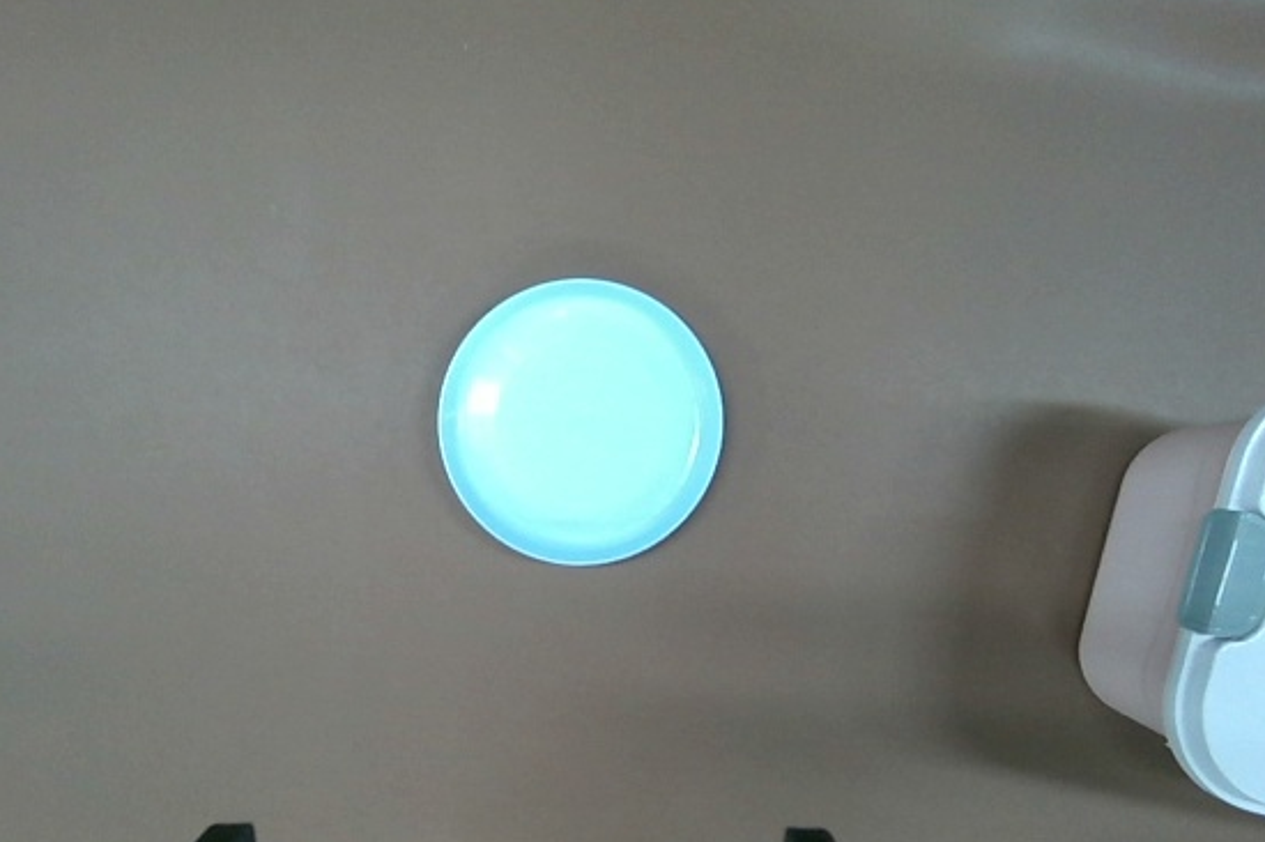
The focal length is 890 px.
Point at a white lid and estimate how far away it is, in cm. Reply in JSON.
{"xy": [1236, 698], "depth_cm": 45.7}
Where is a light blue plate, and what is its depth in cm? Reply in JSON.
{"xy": [580, 394], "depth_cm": 59.2}
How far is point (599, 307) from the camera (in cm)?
58.2
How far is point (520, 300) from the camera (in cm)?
57.4
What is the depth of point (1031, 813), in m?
0.623
